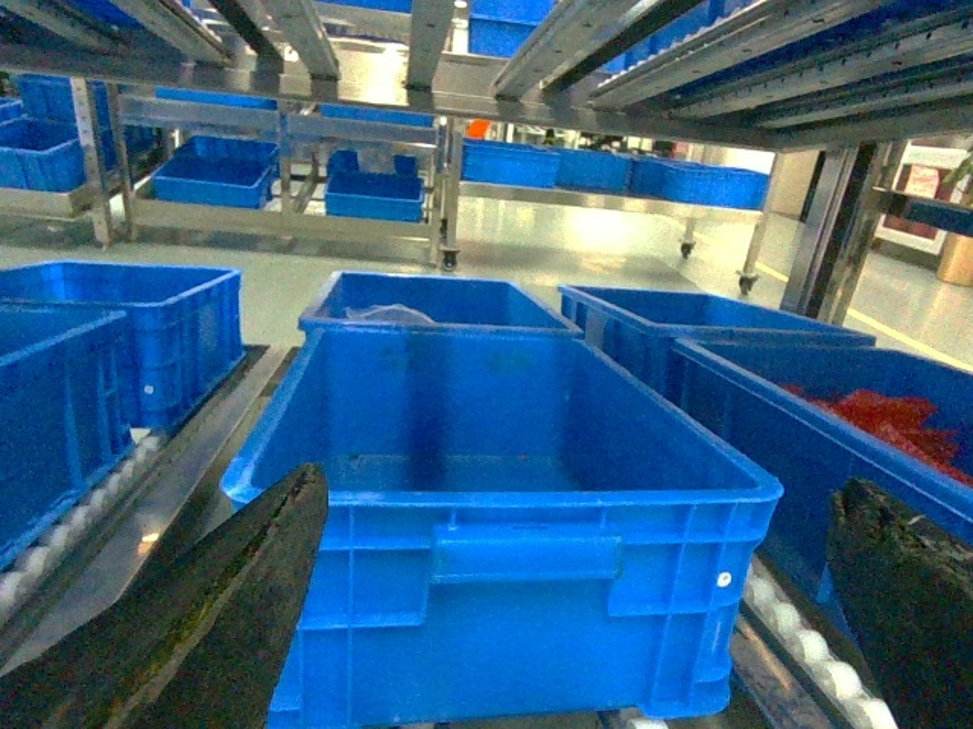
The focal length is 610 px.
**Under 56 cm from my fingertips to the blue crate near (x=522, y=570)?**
Yes.

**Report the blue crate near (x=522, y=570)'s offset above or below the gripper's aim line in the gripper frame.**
18.1 cm down.

